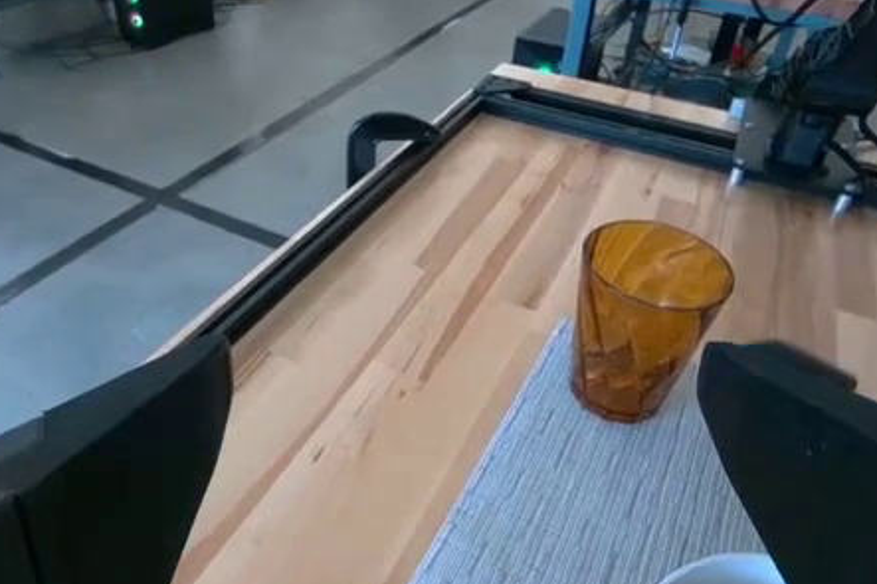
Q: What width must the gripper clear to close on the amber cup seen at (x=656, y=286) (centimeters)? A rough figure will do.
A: approximately 8 cm
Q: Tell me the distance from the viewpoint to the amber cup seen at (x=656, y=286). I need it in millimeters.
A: approximately 444 mm
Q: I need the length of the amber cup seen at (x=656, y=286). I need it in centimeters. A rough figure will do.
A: approximately 13 cm
